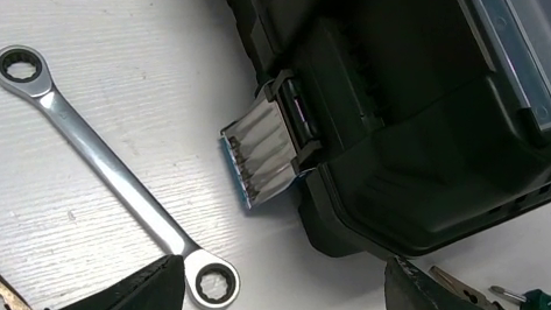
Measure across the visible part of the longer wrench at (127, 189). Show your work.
Physical size ≈ 23.3 cm
Edges: (1, 50), (231, 304)
Apparent size = sqrt((231 - 1)^2 + (304 - 50)^2) = 343 px
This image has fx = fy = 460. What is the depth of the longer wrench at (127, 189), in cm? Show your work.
Distance = focal length * physical size / apparent size = 460 * 23.3 / 343 = 31.2 cm
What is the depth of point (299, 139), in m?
0.28
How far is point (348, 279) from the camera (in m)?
0.37
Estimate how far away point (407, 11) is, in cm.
21.1
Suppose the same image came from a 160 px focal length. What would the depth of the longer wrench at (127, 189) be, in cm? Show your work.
Distance = focal length * physical size / apparent size = 160 * 23.3 / 343 = 10.9 cm
